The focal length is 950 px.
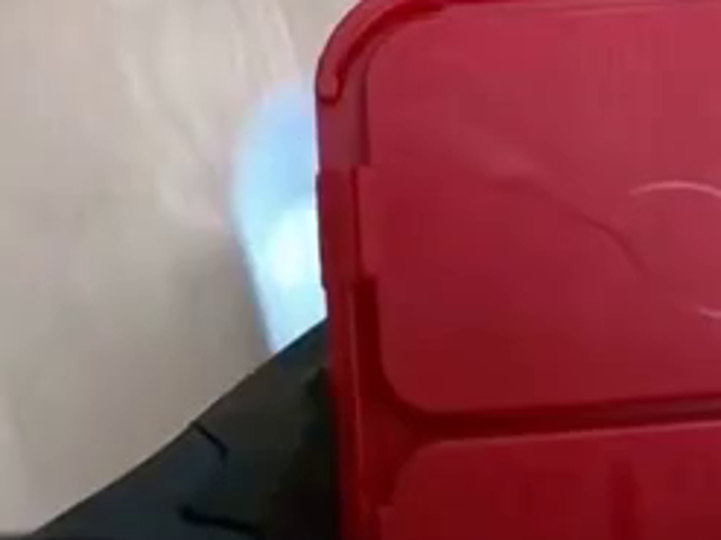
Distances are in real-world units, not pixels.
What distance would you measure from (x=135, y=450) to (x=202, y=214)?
6.4 cm

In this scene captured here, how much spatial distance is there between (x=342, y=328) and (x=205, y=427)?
13 millimetres

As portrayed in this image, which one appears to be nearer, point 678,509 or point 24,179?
point 678,509

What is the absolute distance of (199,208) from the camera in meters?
0.27

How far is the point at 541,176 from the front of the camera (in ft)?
0.25

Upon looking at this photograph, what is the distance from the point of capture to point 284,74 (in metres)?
0.28

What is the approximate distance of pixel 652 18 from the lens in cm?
7.7

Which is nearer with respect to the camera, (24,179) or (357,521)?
(357,521)

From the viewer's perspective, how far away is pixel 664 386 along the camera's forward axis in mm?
75

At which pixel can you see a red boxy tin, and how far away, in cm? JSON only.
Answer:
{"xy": [582, 322], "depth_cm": 7.6}

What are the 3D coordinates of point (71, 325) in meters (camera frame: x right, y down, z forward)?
(-0.074, 0.014, 0.262)

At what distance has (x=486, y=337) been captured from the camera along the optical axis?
7.7 cm

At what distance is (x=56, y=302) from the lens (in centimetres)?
26.2

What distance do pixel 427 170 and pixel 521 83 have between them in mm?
11

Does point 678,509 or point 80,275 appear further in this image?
point 80,275

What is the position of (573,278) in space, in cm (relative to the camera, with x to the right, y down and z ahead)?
(1.8, 0.1, 7.6)

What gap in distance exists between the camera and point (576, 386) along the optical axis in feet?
0.25
